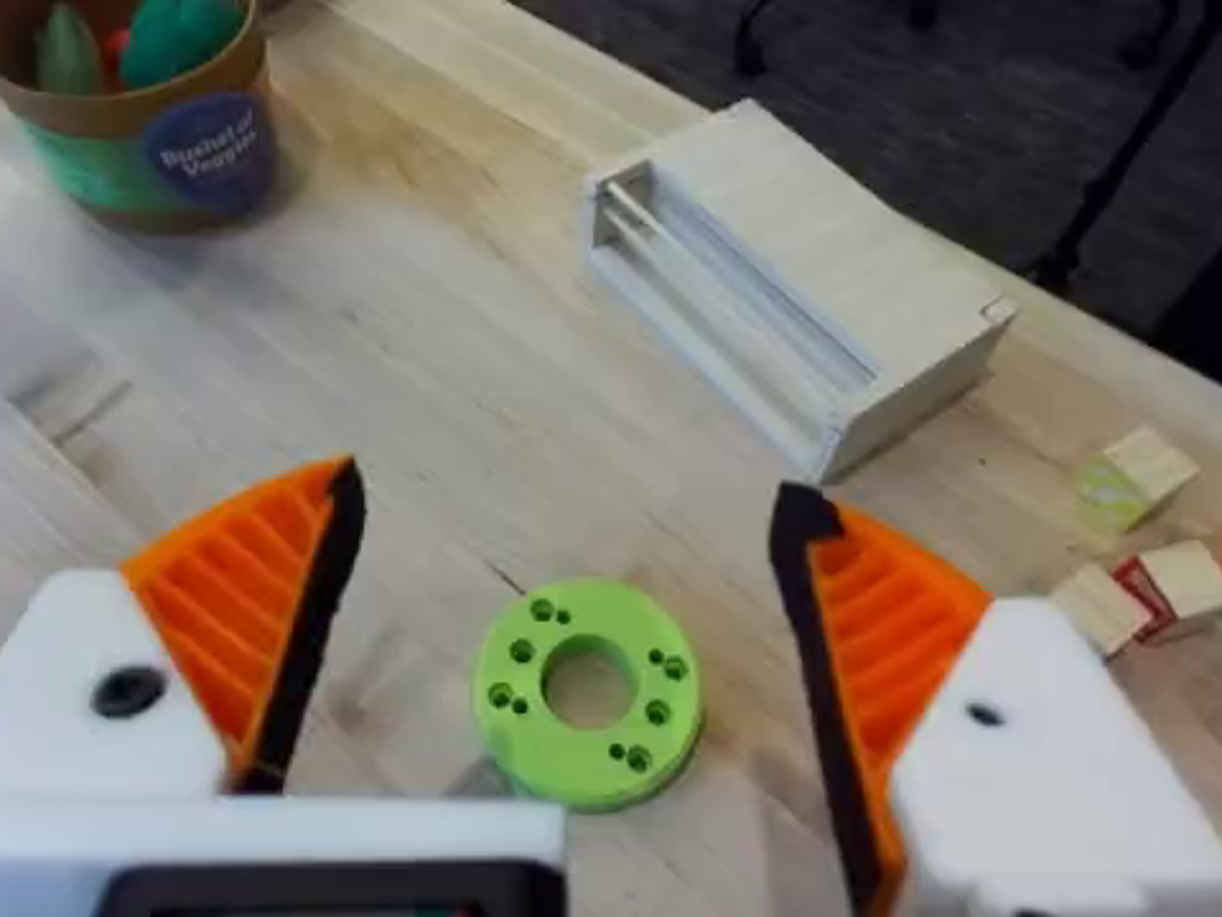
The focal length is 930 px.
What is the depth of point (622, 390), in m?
0.459
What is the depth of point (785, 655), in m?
0.385
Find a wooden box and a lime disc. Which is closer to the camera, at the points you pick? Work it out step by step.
Wooden box: pixel (805, 291), depth ≈ 42.4 cm
Lime disc: pixel (589, 694), depth ≈ 37.4 cm
Depths: 37.4 < 42.4
Closer to the camera: lime disc
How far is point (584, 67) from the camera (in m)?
0.598
